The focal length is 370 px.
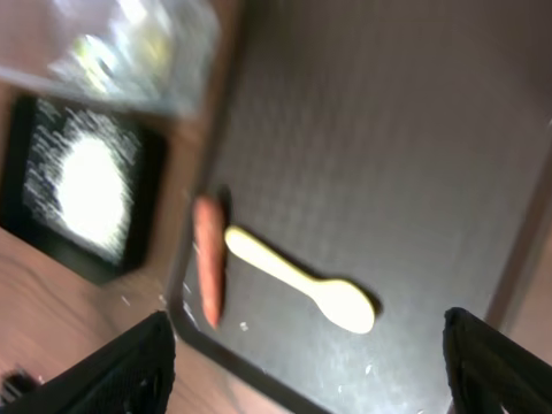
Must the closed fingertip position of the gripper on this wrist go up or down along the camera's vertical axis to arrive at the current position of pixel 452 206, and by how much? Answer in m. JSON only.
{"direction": "up", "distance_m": 0.035}

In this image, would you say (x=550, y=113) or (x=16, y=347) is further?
(x=16, y=347)

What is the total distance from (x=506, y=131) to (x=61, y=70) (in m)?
0.525

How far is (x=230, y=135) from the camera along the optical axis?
0.373m

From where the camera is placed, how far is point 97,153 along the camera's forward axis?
47.2 cm

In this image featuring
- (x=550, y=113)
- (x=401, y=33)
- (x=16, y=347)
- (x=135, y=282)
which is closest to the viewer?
(x=550, y=113)

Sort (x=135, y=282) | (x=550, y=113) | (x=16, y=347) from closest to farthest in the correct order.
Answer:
(x=550, y=113) < (x=135, y=282) < (x=16, y=347)

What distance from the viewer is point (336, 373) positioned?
0.318 m

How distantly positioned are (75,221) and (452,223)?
1.472 ft

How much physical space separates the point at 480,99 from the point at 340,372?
0.805 ft

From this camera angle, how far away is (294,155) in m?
0.338

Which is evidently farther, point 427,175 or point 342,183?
point 342,183

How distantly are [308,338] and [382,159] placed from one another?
0.170m

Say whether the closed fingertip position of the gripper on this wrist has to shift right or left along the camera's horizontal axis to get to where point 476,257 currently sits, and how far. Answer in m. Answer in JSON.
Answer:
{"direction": "right", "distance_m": 0.140}

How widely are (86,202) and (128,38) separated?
21.0 cm

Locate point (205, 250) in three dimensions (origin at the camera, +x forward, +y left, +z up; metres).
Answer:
(0.361, 0.066, -0.041)

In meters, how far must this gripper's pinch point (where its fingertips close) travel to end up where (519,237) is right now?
0.224

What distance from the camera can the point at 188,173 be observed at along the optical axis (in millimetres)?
404

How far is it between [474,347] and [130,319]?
0.444m

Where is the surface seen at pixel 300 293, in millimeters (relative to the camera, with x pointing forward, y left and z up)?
(335, -23, -78)

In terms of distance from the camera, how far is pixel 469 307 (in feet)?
0.870

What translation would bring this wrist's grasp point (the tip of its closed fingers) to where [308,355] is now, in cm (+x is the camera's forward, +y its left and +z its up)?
(23.7, -2.3, -9.9)

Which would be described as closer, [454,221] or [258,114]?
[454,221]

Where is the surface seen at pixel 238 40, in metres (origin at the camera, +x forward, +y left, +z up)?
(0.367, 0.036, 0.163)

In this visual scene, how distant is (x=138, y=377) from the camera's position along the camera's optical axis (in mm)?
76

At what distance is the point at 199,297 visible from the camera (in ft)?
1.295

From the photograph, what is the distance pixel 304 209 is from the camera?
33.3 cm
